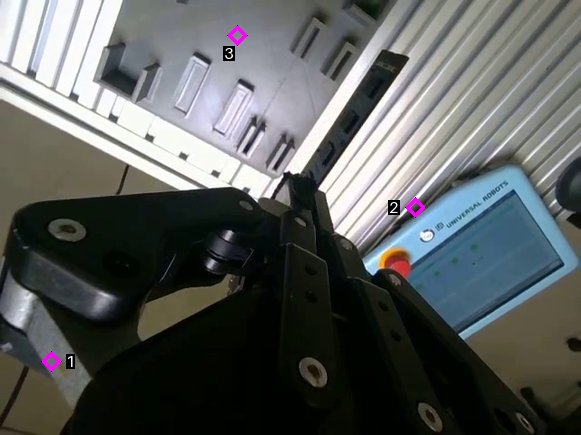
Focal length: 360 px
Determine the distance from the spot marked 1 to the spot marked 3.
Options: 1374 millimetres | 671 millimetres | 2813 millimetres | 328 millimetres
328 millimetres
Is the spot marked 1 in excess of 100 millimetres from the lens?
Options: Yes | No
No
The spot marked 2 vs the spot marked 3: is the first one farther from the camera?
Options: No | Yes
Yes
